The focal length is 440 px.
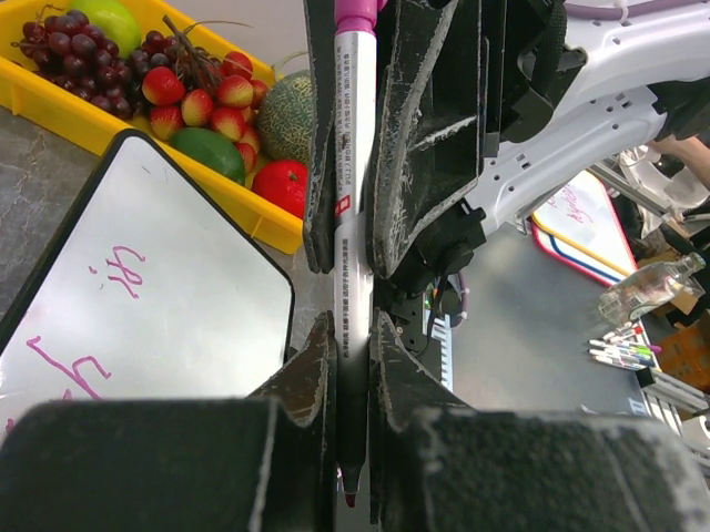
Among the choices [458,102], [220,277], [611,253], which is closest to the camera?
[458,102]

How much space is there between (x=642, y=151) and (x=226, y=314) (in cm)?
133.6

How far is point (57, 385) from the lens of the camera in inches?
8.16

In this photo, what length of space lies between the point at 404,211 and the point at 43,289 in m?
0.20

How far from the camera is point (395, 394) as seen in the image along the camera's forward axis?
8.1cm

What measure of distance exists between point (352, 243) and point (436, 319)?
45.9 cm

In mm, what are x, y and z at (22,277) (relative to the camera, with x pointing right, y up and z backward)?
(-269, -8, -341)

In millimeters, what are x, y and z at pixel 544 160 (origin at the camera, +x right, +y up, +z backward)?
(176, 103, -418)

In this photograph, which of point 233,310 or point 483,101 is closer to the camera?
point 483,101

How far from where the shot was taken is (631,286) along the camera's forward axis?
0.73 metres

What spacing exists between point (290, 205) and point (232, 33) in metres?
0.35

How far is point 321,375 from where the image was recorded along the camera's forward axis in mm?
91

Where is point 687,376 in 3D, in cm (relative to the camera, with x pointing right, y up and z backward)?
(160.2, -53.9, -211.9)

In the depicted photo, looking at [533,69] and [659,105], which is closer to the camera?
[533,69]

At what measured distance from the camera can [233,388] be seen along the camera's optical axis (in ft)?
1.03

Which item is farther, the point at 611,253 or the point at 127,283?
the point at 611,253

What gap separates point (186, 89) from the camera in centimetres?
47.7

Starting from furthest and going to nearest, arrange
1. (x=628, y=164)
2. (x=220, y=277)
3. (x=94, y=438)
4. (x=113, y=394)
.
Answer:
1. (x=628, y=164)
2. (x=220, y=277)
3. (x=113, y=394)
4. (x=94, y=438)

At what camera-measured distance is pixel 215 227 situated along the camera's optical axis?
1.136ft

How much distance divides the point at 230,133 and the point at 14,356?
0.33 meters

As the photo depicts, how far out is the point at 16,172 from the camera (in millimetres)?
389

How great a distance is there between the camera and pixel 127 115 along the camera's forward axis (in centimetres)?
46.0

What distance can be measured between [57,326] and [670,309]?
2.90m
